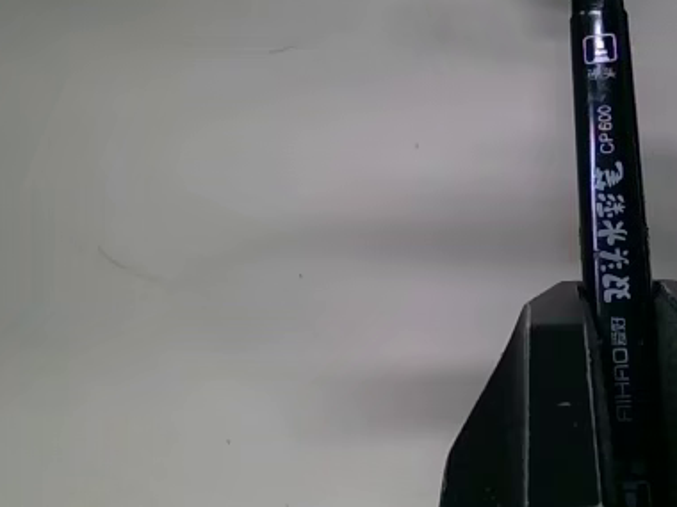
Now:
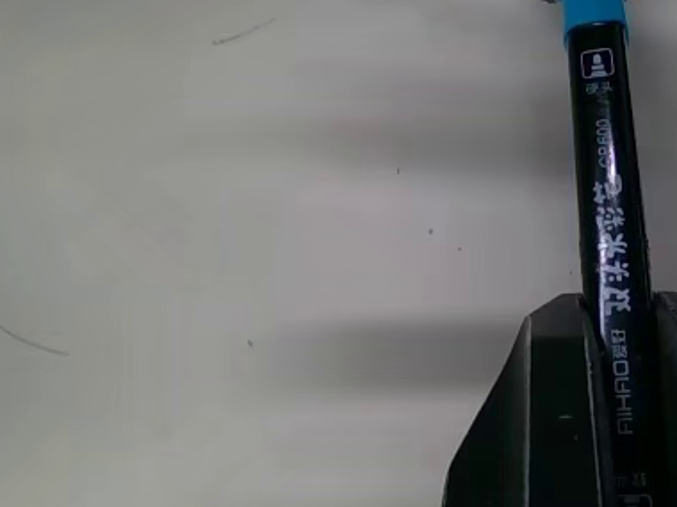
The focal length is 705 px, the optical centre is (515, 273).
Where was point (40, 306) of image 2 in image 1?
[112, 270]
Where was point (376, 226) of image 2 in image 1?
[387, 201]
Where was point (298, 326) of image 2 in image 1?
[323, 282]
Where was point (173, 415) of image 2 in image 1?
[220, 355]
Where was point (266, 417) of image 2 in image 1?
[297, 355]
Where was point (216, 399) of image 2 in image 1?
[255, 341]
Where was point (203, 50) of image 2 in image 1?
[244, 69]
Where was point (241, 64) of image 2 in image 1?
[274, 79]
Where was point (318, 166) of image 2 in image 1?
[337, 155]
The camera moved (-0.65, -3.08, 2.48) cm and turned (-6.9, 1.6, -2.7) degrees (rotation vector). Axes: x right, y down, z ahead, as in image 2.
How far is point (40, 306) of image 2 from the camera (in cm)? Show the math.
Same point in image 1: (112, 270)
Lens distortion: too large to triangulate
Depth ≈ 13.1 cm
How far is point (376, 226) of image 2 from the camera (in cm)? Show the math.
Same point in image 1: (387, 201)
Lens distortion: small
Corrected for the turn = (387, 201) rotated by (6.9, -1.6, 2.7) degrees = (369, 106)
Shift in y = 106 - 226 = -120 px
Pixels from centre = 106 - 273 = -167 px
Depth = (focal length · move down - pixels from centre · move ahead) / shift = (705 · (-3.08) - (-167) · 2.48) / (-120) = (-2171.4 - (-414.16)) / (-120) = -1757.24 / (-120) = 14.6 cm
